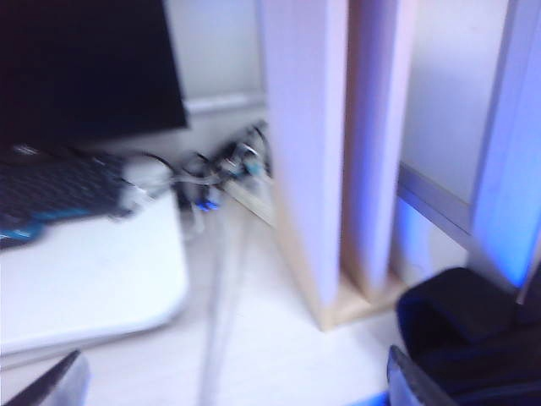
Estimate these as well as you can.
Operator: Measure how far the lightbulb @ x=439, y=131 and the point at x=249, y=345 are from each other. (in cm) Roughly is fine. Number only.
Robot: Not in view
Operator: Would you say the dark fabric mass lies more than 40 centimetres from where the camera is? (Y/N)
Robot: N
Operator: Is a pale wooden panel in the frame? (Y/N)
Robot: Y
